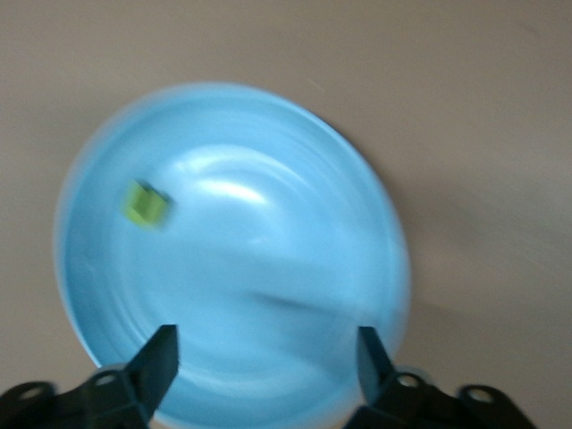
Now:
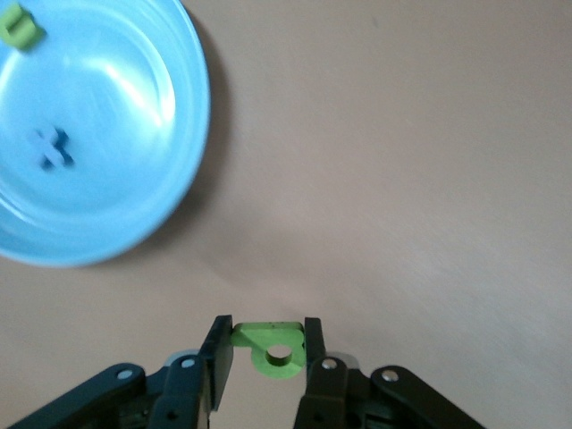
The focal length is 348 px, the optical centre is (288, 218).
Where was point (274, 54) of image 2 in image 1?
[421, 119]
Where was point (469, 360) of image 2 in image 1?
out of view
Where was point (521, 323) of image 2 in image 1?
out of view
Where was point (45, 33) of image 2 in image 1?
[171, 200]
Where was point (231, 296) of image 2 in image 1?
hidden
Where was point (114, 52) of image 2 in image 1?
[248, 189]
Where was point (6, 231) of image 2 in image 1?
[218, 410]
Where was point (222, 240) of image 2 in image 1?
[438, 338]
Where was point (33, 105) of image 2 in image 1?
[188, 275]
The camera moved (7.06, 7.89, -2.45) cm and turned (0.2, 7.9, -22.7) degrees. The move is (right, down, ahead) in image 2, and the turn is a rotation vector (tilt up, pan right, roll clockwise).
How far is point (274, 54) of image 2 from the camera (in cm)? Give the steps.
In image 1: (421, 119)
Lens distortion: small
Without the rotation = (421, 119) rotated by (-0.2, -7.9, 22.7) degrees = (395, 172)
Parallax in x = 395 - 274 = 121 px
Pixels from centre = 395 - 288 = 107 px
Depth = (focal length * move right - pixels from centre * move ahead) / parallax = (348 * 7.06 - 107 * (-2.45)) / 121 = (2456.88 - (-262.15)) / 121 = 2719.03 / 121 = 22.5 cm
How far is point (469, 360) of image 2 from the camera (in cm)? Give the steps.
In image 1: out of view, so can't triangulate
Depth ~ 22.8 cm
